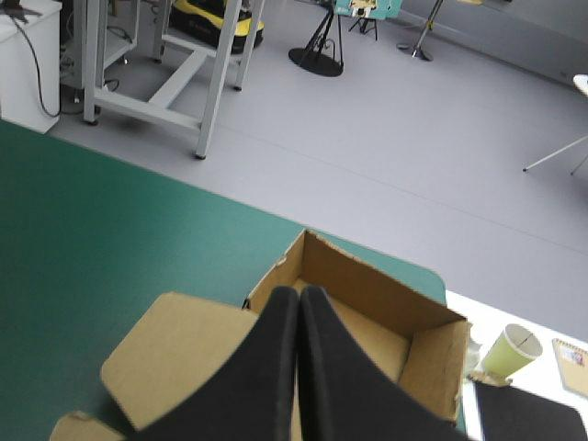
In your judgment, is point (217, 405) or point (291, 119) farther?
point (291, 119)

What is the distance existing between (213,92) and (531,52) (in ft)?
16.465

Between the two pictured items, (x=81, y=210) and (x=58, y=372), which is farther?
(x=81, y=210)

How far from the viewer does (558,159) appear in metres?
3.435

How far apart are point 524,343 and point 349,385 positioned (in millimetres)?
950

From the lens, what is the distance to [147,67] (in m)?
2.616

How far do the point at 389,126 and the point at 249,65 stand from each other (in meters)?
1.033

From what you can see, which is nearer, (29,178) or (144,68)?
(29,178)

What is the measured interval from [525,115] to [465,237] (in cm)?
246.1

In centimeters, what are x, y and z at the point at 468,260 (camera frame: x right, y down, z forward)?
(78.9, 27.6, 205.5)

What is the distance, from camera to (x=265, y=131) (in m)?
2.443

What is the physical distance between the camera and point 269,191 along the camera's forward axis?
2026 mm

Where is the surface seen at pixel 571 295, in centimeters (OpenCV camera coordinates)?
(126.5, 43.7, 207.9)

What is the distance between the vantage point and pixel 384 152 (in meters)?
2.662

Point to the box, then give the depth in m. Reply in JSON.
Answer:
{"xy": [368, 295], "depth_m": 0.735}

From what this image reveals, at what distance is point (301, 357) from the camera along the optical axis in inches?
4.03

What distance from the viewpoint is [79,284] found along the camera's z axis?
64.6 centimetres

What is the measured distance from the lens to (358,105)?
3.141 metres
